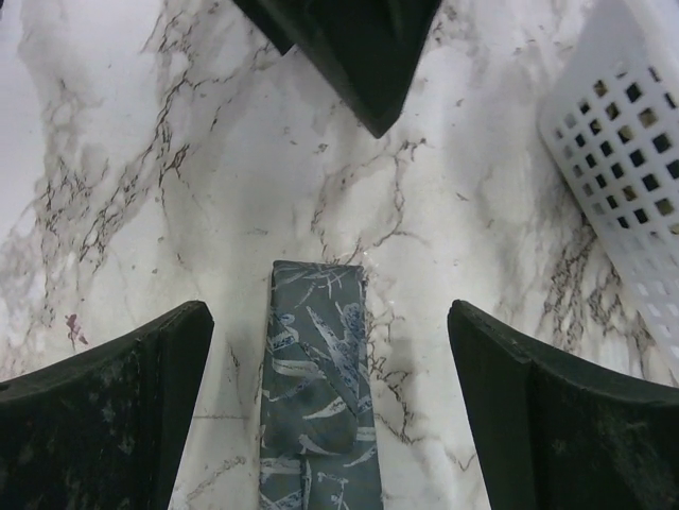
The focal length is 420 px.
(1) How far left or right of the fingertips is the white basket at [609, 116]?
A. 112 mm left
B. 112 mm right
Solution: B
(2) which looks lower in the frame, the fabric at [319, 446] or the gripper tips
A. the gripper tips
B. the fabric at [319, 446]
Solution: B
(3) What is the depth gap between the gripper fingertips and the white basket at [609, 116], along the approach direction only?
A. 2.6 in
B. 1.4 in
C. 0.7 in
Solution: A
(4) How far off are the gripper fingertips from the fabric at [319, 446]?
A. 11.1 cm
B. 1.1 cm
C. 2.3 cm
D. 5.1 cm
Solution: D
